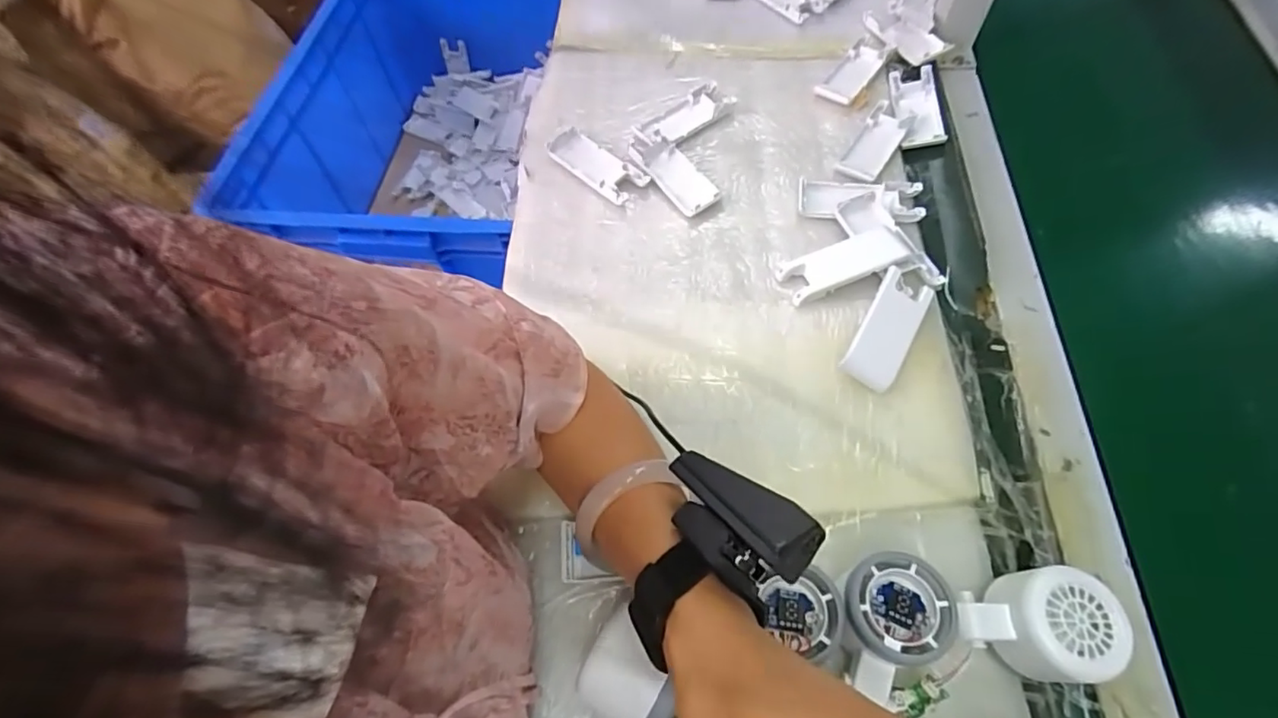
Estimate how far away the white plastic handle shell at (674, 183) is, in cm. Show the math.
Edge pixels: (635, 140), (705, 210)
Real size ≈ 9.1 cm
Size in the image = sqrt((705 - 635)^2 + (210 - 140)^2) = 99 px
Focal length ≈ 580 px
Depth = focal length * real size / size in the image = 580 * 9.1 / 99 = 53.3 cm
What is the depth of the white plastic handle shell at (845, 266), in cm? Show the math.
Edge pixels: (779, 281), (900, 231)
Real size ≈ 10.7 cm
Size in the image = sqrt((900 - 779)^2 + (281 - 231)^2) = 131 px
Depth = focal length * real size / size in the image = 580 * 10.7 / 131 = 47.4 cm
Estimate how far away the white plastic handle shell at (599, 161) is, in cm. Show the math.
Edge pixels: (548, 143), (629, 197)
Real size ≈ 9.2 cm
Size in the image = sqrt((629 - 548)^2 + (197 - 143)^2) = 97 px
Depth = focal length * real size / size in the image = 580 * 9.2 / 97 = 55.0 cm
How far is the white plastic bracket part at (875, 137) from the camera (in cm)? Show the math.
Edge pixels: (889, 102), (841, 174)
Real size ≈ 8.1 cm
Size in the image = sqrt((889 - 841)^2 + (174 - 102)^2) = 87 px
Depth = focal length * real size / size in the image = 580 * 8.1 / 87 = 54.0 cm
